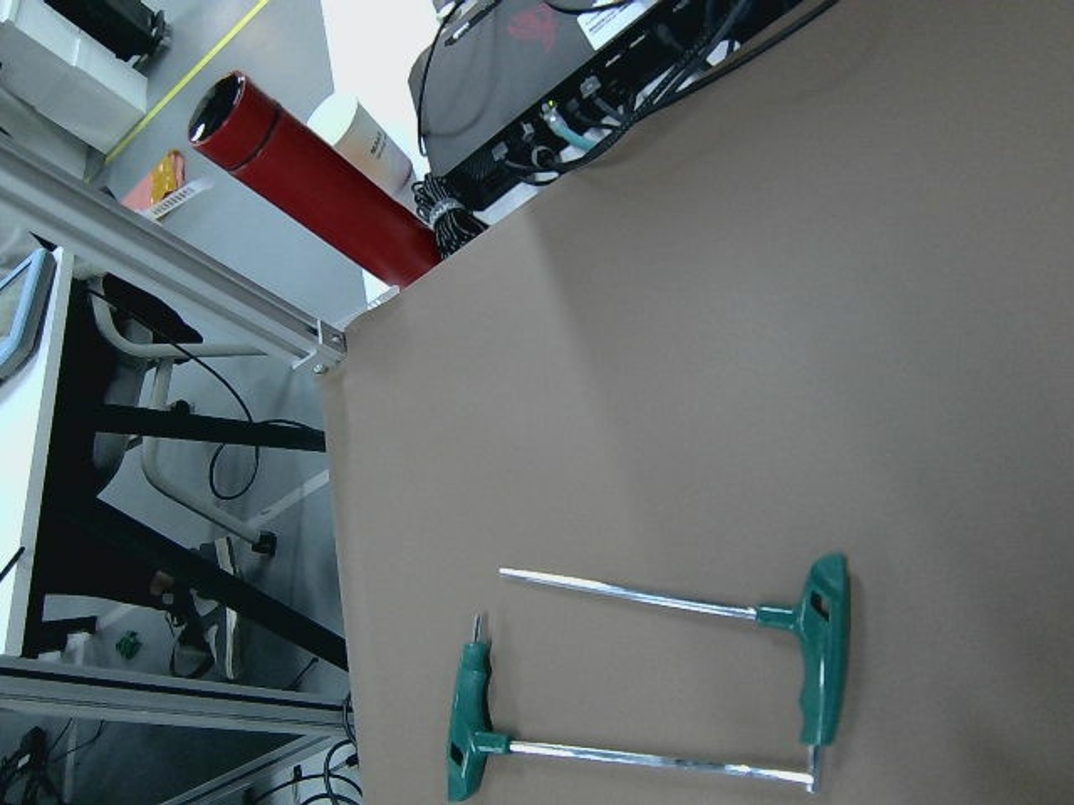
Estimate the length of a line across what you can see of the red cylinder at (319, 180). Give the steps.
Physical size ≈ 6.0 cm
Edge pixels: (291, 215), (340, 156)
Size in the image = √((340 − 291)² + (215 − 156)²) = 77 px
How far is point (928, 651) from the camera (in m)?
0.324
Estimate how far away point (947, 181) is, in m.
0.396
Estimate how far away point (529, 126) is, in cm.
62.9
